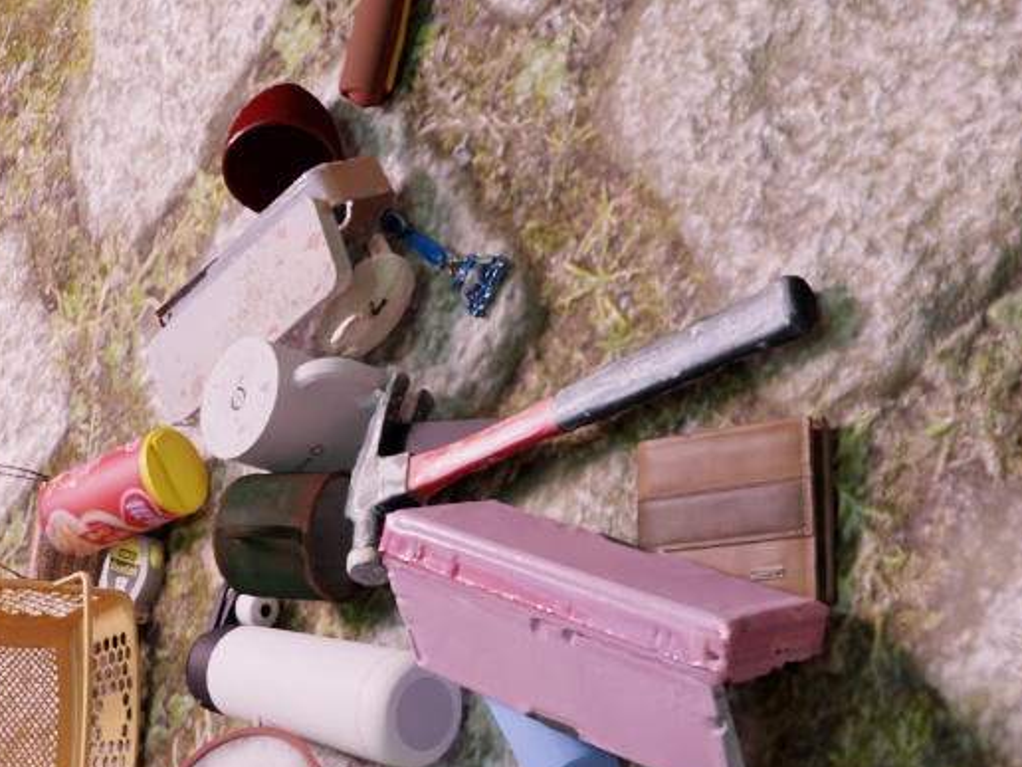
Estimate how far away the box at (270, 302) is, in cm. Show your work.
Edge pixels: (154, 393), (388, 176)
Actual size ~ 22.5 cm
Size in the image = sqrt((388 - 154)**2 + (393 - 176)**2) = 319 px
Focal length ~ 1820 px
Distance = focal length * actual size / size in the image = 1820 * 22.5 / 319 = 128.4 cm
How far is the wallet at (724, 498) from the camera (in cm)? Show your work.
Edge pixels: (636, 509), (834, 509)
Actual size ~ 10.4 cm
Size in the image = 834 - 636 = 198 px
Distance = focal length * actual size / size in the image = 1820 * 10.4 / 198 = 95.6 cm
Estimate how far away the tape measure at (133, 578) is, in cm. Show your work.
Edge pixels: (139, 535), (139, 624)
Actual size ~ 6.8 cm
Size in the image = 624 - 535 = 89 px
Distance = focal length * actual size / size in the image = 1820 * 6.8 / 89 = 139.1 cm
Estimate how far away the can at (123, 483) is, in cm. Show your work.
Edge pixels: (39, 526), (203, 459)
Actual size ~ 13.4 cm
Size in the image = sqrt((203 - 39)**2 + (526 - 459)**2) = 177 px
Distance = focal length * actual size / size in the image = 1820 * 13.4 / 177 = 137.8 cm
